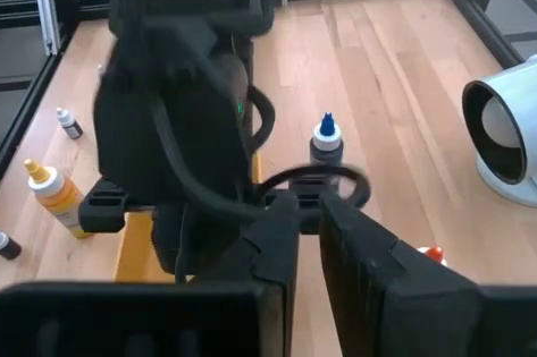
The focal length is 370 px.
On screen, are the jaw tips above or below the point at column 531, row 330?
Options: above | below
above

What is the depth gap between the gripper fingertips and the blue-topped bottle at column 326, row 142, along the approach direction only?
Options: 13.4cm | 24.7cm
24.7cm

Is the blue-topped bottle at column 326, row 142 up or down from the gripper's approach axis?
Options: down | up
down

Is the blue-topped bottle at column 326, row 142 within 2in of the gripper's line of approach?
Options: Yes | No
No

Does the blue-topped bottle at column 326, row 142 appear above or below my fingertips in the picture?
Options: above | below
above

